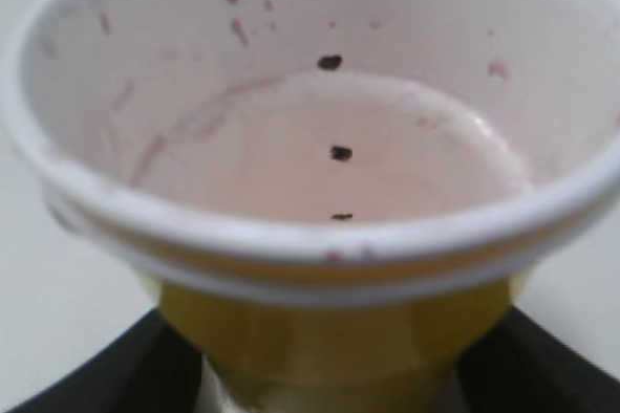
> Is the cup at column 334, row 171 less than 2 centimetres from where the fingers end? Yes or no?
No.
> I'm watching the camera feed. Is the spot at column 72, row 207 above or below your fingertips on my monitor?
Above.
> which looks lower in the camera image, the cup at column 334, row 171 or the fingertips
The fingertips.
